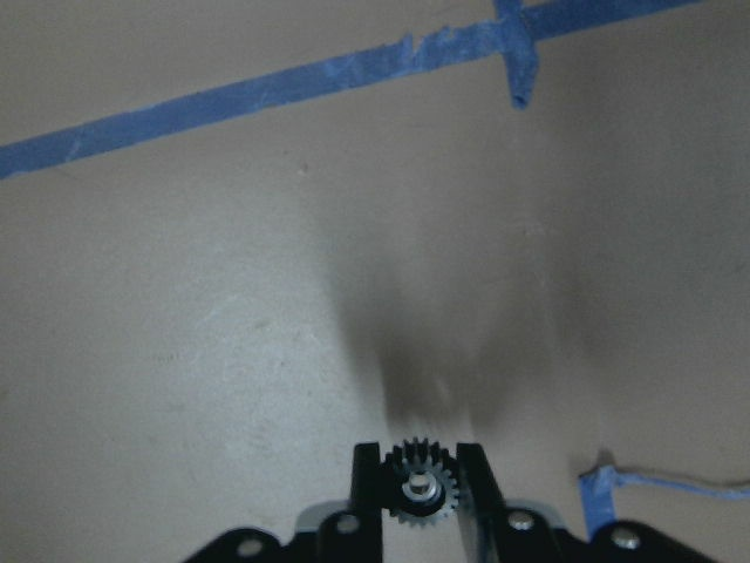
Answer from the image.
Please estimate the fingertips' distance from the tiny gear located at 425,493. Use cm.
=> 1.2 cm
